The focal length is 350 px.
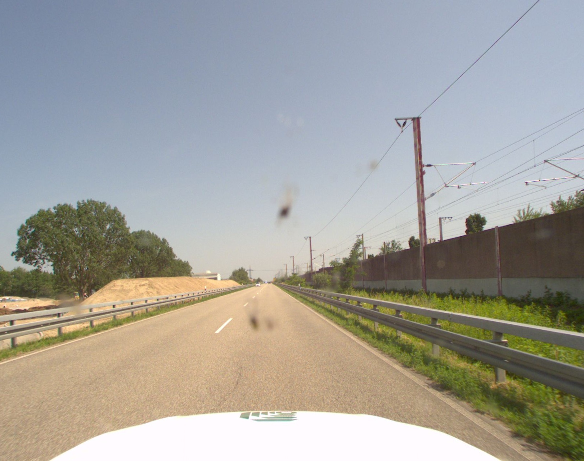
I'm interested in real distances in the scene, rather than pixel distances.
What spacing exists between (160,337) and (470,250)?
15.6 metres

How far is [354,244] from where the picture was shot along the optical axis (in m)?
30.4

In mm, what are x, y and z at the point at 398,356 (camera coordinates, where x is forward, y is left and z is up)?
(6707, -2037, -2432)

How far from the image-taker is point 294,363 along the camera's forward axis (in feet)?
20.5

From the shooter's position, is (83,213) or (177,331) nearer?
(177,331)

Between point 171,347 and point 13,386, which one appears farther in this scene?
point 171,347

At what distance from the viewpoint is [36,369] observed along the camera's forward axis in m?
5.92

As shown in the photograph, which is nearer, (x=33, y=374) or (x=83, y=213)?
(x=33, y=374)

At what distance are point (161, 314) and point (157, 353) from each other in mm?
10589

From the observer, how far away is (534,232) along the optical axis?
14.1 metres

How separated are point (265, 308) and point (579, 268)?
13.6 meters

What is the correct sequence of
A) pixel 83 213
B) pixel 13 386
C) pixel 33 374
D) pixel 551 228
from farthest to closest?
pixel 83 213 > pixel 551 228 > pixel 33 374 > pixel 13 386

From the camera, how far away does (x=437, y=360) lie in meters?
5.96

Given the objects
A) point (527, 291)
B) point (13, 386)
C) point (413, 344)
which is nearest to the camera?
point (13, 386)

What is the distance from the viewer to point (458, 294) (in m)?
18.5

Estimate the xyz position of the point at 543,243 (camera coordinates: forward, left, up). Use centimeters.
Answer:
(1365, -911, -57)

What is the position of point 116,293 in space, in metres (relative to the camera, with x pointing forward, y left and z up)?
(29.46, 15.70, -5.53)

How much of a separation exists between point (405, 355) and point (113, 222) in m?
38.3

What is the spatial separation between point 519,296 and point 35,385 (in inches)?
647

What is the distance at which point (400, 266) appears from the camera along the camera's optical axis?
90.6 feet

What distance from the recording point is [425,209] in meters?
23.8

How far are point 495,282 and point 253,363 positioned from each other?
13950mm

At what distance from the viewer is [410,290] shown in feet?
82.2
